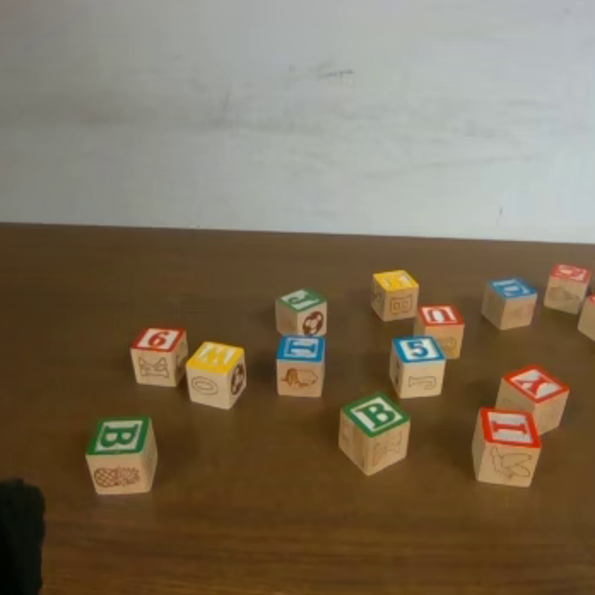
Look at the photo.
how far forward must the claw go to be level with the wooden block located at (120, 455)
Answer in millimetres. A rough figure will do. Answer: 159 mm
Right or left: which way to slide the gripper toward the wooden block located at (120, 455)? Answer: left
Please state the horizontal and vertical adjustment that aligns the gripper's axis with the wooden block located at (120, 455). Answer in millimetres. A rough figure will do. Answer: 104 mm to the left, 127 mm down
